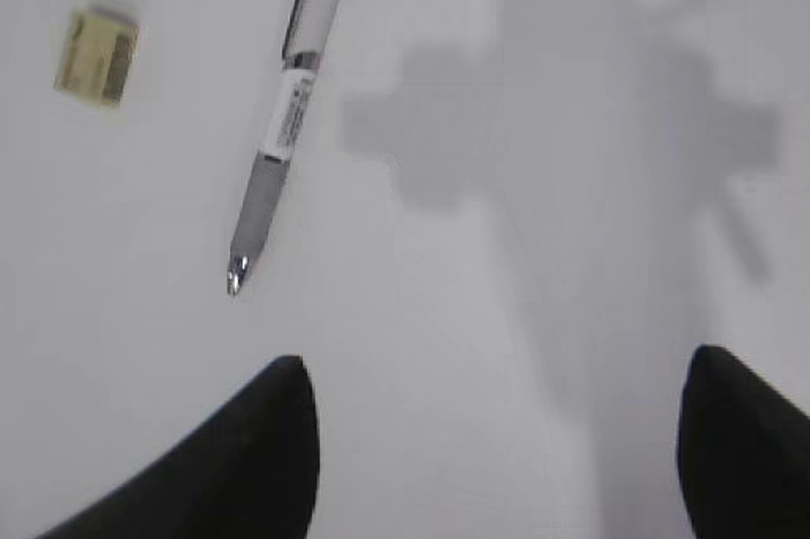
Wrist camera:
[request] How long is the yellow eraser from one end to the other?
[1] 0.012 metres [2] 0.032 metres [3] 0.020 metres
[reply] 2
